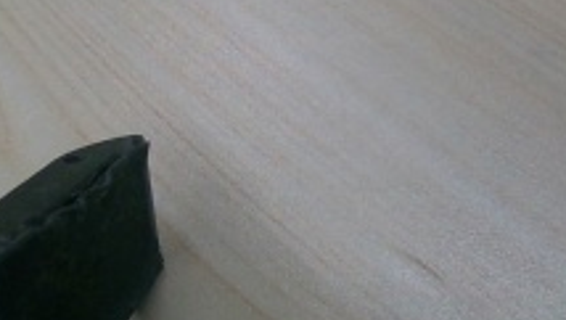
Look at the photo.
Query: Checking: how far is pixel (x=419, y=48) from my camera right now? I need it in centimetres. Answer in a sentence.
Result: In this image, the depth of pixel (x=419, y=48) is roughly 11.3 cm.
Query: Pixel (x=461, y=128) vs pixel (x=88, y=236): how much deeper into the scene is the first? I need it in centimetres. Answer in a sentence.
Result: Along the optical axis, pixel (x=461, y=128) is offset behind pixel (x=88, y=236) by 3.3 cm.
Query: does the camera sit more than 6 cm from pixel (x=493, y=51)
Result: Yep.
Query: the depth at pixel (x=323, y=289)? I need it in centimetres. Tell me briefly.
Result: The camera sees pixel (x=323, y=289) at a depth of 9.8 cm.
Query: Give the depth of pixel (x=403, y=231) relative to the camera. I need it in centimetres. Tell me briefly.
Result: The image puts pixel (x=403, y=231) at a depth of 10.0 cm.
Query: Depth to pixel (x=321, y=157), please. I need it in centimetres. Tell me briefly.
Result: Pixel (x=321, y=157) lies at roughly 10.7 cm from the camera.
